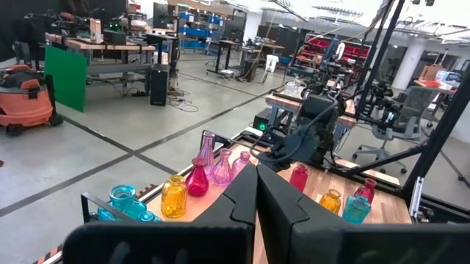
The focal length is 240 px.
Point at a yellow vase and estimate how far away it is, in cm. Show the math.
Pixel: (330, 202)
Edges: (324, 195), (340, 204)
Size in pixels = sqrt((340 - 324)^2 + (204 - 195)^2) = 18 px
Real size: about 5.1 cm
Distance from the camera = focal length * real size / size in pixels = 240 * 5.1 / 18 = 68.0 cm
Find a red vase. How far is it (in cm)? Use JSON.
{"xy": [366, 191], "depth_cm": 79.9}
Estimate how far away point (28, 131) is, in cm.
242.4
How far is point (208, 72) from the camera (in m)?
6.194
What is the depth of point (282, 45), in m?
5.162
